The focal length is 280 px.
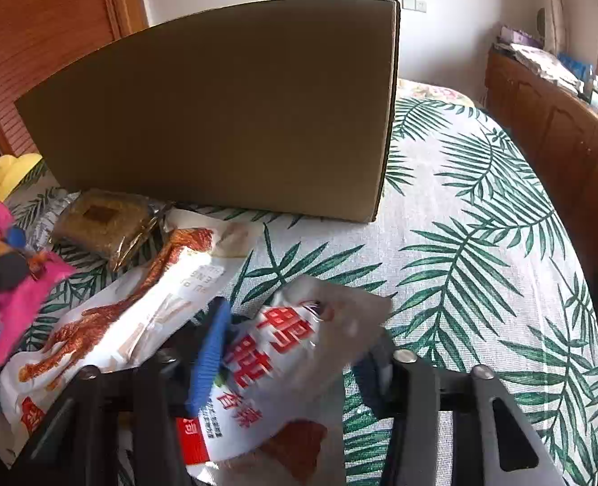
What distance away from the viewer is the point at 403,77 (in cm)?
161.5

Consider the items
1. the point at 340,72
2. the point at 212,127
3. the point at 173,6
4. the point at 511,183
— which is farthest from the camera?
the point at 173,6

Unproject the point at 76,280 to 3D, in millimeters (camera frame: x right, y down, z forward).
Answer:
(-152, 27, 144)

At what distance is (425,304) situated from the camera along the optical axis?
0.13 m

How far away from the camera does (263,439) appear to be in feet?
0.24

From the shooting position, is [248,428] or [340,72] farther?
[340,72]

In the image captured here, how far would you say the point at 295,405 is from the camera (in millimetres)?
79

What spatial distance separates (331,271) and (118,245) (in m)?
0.12

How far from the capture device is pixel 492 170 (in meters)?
0.20

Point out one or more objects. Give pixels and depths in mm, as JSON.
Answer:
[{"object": "silver pouch", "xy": [292, 365], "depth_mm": 86}, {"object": "cardboard box", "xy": [219, 114], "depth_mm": 120}]

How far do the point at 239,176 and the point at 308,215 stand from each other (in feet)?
0.16

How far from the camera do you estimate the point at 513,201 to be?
16.9 centimetres

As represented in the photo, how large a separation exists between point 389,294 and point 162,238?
5.53 inches

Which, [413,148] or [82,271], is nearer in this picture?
[82,271]

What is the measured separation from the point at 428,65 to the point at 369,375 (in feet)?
6.90

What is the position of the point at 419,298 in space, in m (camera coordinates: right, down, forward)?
(0.062, 0.029, 0.129)

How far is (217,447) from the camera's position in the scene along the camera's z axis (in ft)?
0.22

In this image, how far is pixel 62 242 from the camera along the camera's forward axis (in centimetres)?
15.8
